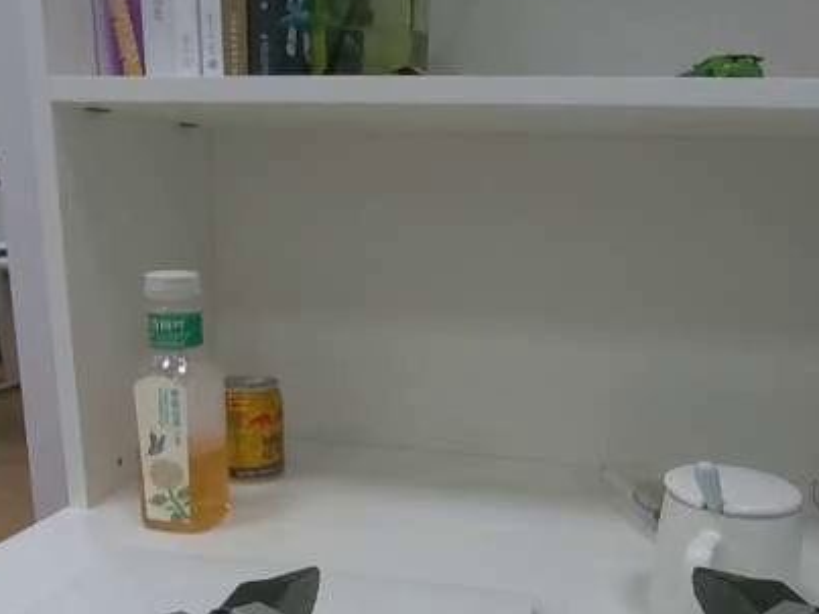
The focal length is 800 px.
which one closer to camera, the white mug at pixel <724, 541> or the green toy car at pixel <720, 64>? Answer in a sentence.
Comparing how far the white mug at pixel <724, 541> and the green toy car at pixel <720, 64> are from the camera, the nearer is the white mug.
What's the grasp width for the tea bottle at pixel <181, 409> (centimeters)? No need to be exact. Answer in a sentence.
For the tea bottle at pixel <181, 409>, the width is 7 centimetres.
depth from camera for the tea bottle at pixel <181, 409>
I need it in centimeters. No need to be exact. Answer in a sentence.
The tea bottle at pixel <181, 409> sits 60 centimetres from the camera.
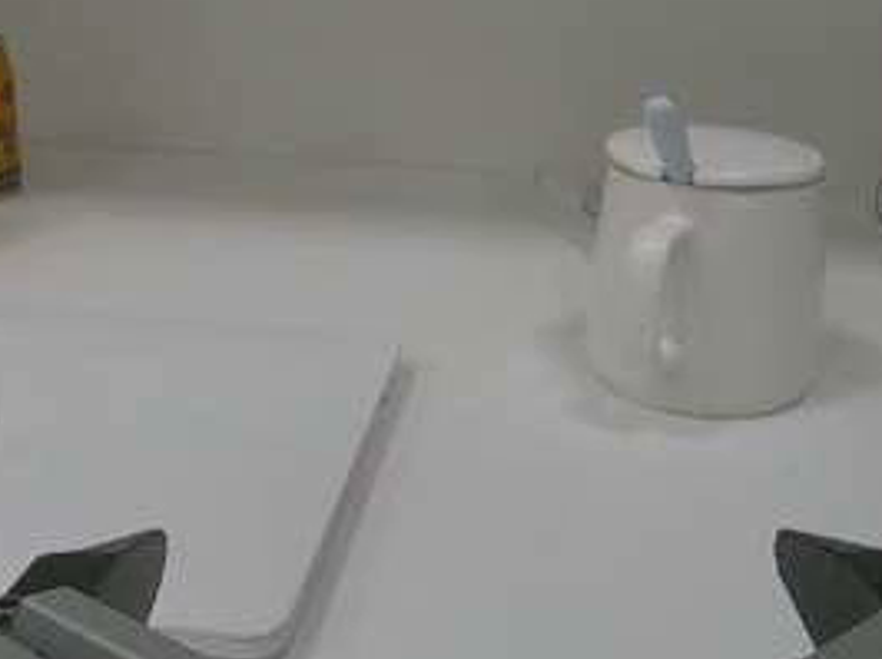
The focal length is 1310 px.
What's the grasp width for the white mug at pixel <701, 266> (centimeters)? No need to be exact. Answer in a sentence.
For the white mug at pixel <701, 266>, the width is 9 centimetres.
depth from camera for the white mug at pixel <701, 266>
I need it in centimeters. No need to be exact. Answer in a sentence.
The white mug at pixel <701, 266> sits 48 centimetres from the camera.
